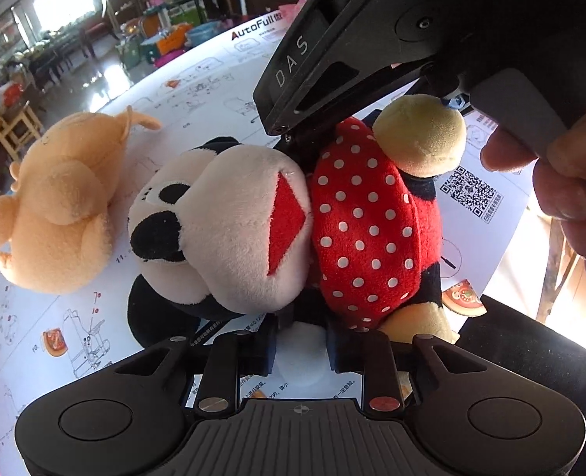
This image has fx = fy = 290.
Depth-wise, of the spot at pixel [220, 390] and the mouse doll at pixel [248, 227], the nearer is the spot at pixel [220, 390].
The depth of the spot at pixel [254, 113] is 285 mm.
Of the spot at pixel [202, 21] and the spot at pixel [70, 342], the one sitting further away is the spot at pixel [202, 21].
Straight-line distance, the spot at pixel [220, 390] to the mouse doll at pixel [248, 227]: 53 mm.
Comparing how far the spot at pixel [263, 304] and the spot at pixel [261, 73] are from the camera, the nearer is the spot at pixel [263, 304].
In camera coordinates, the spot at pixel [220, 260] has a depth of 97 mm.
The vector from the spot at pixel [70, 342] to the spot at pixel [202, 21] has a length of 2585 mm.
